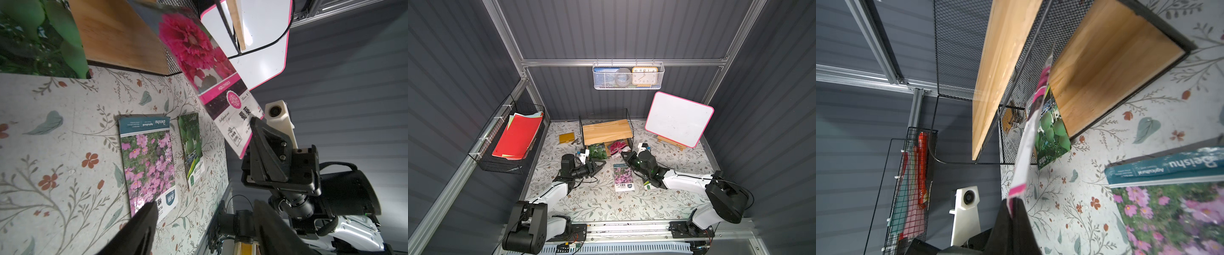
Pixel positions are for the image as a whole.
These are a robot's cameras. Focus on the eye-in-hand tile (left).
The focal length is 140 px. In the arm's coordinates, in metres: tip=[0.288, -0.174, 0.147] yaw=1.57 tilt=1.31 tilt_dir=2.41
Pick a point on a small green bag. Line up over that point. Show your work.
Small green bag: at (191, 149)
Spot straight below the gripper: (78, 198)
Error right in the picture ~ 0.241 m
Error up in the picture ~ 0.088 m
Picture right, in the arm's axes = (cos(yaw), sin(yaw)) = (cos(1.57), sin(1.57)) = (0.001, 1.000)
Picture up, in the arm's axes = (-sin(yaw), cos(yaw)) = (-1.000, 0.001)
Move = error right * picture right + error up * picture up = 0.241 * (0.001, 1.000) + 0.088 * (-1.000, 0.001) = (-0.088, 0.241) m
Target = tip + move = (0.288, -0.174) + (-0.088, 0.241) = (0.200, 0.067) m
Length of the move = sqrt((-0.088)**2 + 0.241**2) = 0.257 m
Lined up to begin with (within 0.02 m)? 0.257 >= 0.02, so no
